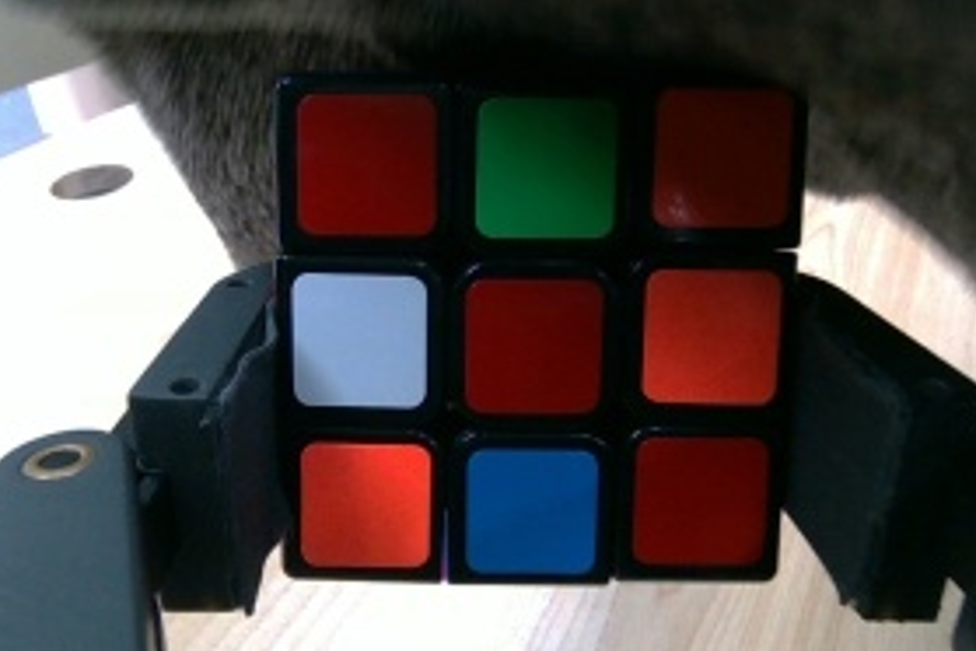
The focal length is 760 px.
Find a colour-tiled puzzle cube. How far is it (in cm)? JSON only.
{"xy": [536, 271], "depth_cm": 8.9}
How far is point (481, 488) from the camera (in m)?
0.090
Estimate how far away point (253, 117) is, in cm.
12.7
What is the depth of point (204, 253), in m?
0.385
